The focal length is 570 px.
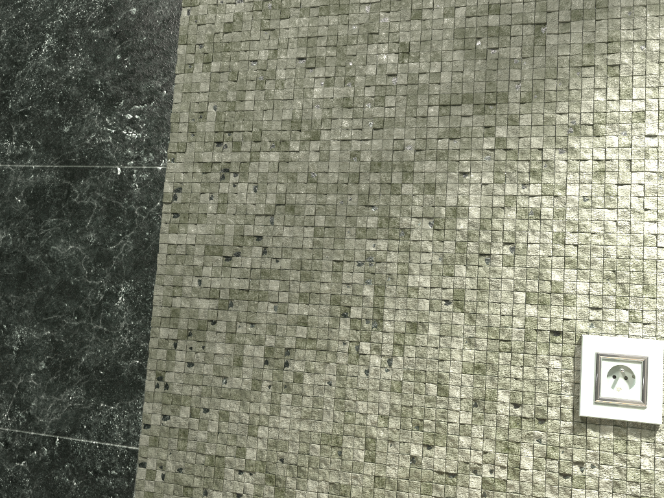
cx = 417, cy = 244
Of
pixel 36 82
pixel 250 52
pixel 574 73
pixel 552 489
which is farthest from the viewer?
pixel 36 82

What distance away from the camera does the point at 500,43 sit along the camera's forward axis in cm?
100

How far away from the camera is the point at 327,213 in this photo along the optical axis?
1.05 meters

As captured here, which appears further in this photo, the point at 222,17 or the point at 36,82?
the point at 36,82

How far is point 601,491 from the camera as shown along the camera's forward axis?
0.89 m

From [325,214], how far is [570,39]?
530 millimetres

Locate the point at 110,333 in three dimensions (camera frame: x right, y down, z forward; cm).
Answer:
(-61, 18, 113)

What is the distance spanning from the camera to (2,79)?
1.26m

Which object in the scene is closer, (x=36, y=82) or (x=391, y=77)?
(x=391, y=77)

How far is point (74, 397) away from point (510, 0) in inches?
44.6

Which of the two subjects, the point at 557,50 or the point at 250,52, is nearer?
the point at 557,50

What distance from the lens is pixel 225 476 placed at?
3.40 ft

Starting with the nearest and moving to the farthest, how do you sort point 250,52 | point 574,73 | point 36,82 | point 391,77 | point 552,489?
1. point 552,489
2. point 574,73
3. point 391,77
4. point 250,52
5. point 36,82

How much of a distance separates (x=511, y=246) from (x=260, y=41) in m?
0.64

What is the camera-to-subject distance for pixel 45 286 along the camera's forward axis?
3.85ft

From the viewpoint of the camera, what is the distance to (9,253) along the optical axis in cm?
120

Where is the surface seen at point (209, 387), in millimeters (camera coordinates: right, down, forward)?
(-390, 267, 1062)

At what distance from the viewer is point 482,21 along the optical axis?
1.02 m

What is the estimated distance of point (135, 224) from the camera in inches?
44.9

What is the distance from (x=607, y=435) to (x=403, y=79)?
0.70 meters

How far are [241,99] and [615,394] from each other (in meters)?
0.87

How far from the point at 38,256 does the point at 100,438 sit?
401mm

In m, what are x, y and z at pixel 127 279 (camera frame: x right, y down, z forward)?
(-0.58, 0.07, 1.13)
